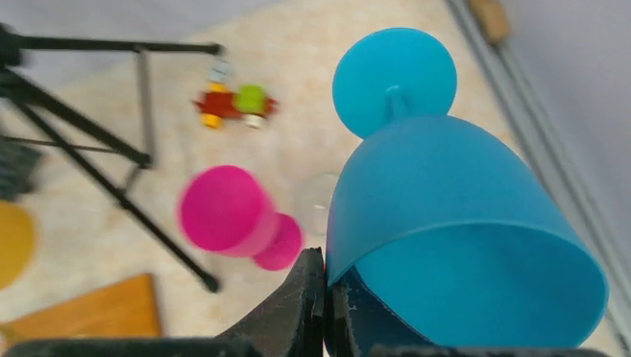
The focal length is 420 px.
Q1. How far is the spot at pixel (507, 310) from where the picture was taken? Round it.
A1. 0.14 meters.

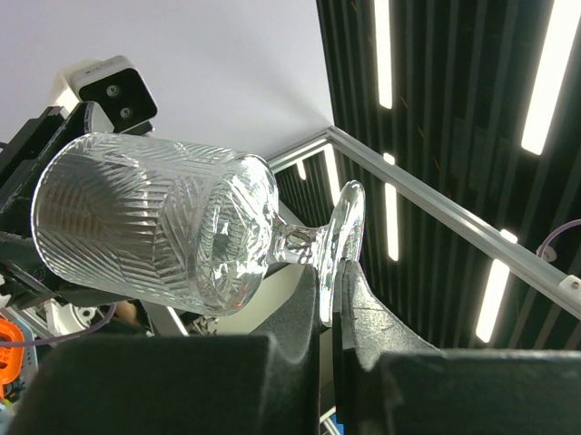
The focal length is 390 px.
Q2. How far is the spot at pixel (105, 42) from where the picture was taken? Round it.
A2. 0.63 meters.

